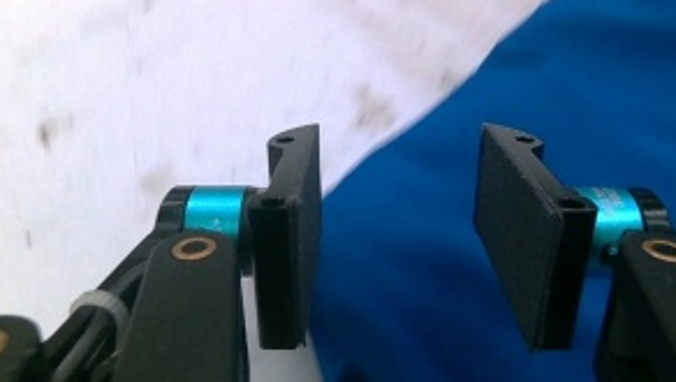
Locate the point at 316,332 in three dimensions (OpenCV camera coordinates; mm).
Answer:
(-5, 32, 115)

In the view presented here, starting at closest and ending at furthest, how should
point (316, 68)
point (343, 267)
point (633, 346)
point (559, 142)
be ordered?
point (633, 346), point (343, 267), point (559, 142), point (316, 68)

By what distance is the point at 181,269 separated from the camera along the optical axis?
0.069m

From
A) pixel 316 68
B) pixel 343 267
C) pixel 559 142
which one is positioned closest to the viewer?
pixel 343 267

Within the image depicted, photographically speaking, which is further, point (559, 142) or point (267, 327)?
point (559, 142)

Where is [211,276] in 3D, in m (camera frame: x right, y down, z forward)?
(-0.017, 0.011, 0.068)

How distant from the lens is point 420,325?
0.351 ft

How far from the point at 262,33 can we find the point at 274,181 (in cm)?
13.6

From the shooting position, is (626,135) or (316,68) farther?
(316,68)

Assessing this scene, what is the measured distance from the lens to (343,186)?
150 millimetres

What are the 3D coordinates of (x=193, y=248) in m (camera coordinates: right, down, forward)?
(-0.021, 0.008, 0.073)

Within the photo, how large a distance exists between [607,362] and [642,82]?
4.77 inches

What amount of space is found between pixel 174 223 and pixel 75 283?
3.07 inches

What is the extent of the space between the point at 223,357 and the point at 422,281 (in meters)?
0.070

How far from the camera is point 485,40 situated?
189 millimetres

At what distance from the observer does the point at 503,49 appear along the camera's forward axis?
0.179 metres

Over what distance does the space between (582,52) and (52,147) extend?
185 mm

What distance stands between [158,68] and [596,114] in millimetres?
158

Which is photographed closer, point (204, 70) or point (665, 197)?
point (665, 197)

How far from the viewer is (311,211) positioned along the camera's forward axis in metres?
0.091

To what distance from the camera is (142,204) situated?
15.6 cm

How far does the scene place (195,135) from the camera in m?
0.172

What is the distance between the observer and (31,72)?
19.8cm
